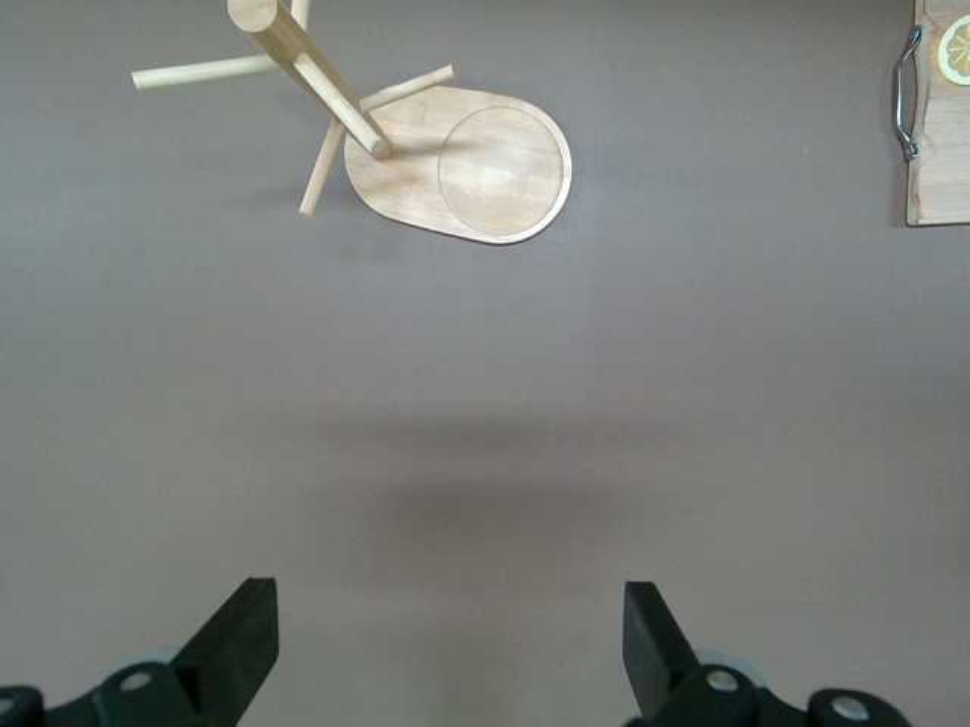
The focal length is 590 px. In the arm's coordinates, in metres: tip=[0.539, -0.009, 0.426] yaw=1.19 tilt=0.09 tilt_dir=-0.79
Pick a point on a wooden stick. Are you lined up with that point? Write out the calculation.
Wooden stick: pixel (253, 64)
Where the gripper would land: (494, 359)
Offset right in the picture ≈ -0.129 m
Offset up in the picture ≈ 0.209 m
Picture right, in the arm's axes = (cos(yaw), sin(yaw)) = (cos(1.19), sin(1.19)) = (0.372, 0.928)
Picture up, in the arm's axes = (-sin(yaw), cos(yaw)) = (-0.928, 0.372)
Move = offset right · picture right + offset up · picture up = -0.129 · (0.372, 0.928) + 0.209 · (-0.928, 0.372) = (-0.242, -0.042) m
New position = tip + move = (0.539, -0.009) + (-0.242, -0.042) = (0.297, -0.051) m
Length of the move = √((-0.242)² + (-0.042)²) = 0.246 m
Lined up (within 0.02 m)? 0.246 ≥ 0.02, so no
